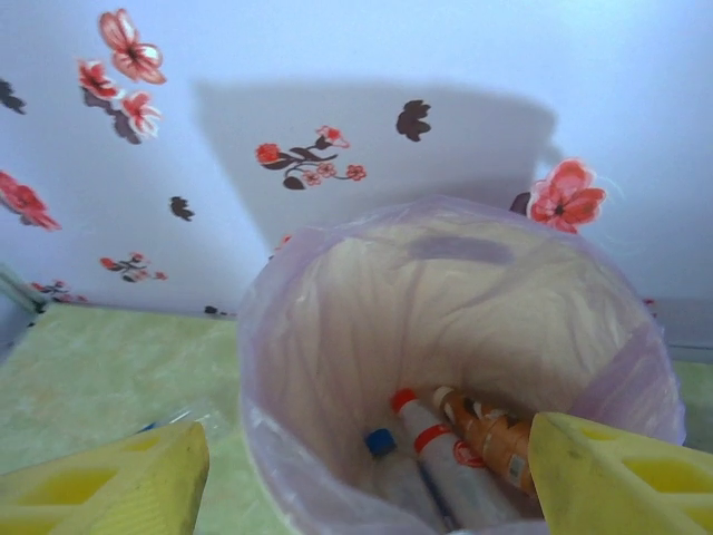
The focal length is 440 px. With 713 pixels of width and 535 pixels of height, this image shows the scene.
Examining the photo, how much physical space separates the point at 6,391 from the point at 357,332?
2.128ft

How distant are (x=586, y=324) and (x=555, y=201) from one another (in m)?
0.16

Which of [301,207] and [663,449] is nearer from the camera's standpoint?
[663,449]

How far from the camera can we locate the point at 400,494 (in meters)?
0.46

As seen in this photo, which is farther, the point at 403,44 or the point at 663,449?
the point at 403,44

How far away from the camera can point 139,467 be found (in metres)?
0.07

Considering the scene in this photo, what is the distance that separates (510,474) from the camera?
417 millimetres

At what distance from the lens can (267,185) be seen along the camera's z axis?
506mm

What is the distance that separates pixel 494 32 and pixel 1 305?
93.9 centimetres

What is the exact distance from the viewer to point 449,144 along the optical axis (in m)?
0.42

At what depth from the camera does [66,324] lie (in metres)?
0.78

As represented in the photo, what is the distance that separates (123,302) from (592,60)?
31.40 inches

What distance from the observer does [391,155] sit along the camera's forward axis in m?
0.44

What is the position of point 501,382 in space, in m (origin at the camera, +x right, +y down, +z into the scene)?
(0.160, 0.129, 0.487)

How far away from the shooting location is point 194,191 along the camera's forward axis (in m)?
0.54

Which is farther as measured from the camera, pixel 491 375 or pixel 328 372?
pixel 491 375

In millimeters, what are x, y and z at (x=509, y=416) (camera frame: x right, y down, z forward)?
(159, 157, 457)

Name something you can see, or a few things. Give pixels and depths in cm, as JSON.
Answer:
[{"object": "bin", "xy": [291, 369], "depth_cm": 34.6}]
